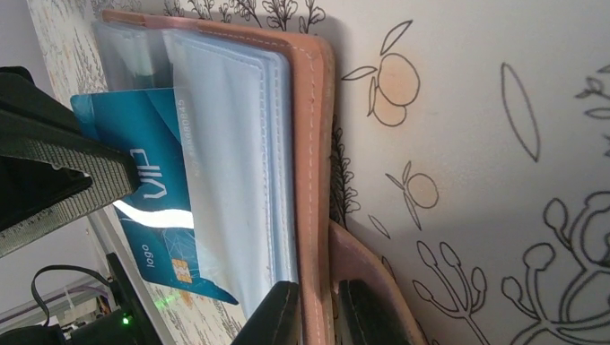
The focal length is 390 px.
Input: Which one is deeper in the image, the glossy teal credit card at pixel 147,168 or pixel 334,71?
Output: The glossy teal credit card at pixel 147,168 is farther.
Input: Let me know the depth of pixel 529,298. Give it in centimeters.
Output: I'd estimate 6.0 cm.
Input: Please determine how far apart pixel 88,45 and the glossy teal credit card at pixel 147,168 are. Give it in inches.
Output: 6.5 in or so.
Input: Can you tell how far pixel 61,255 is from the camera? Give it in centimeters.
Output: 69.2 cm or so.
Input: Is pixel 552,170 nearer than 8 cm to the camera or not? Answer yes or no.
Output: yes
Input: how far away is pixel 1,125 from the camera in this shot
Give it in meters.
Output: Its depth is about 0.136 m.
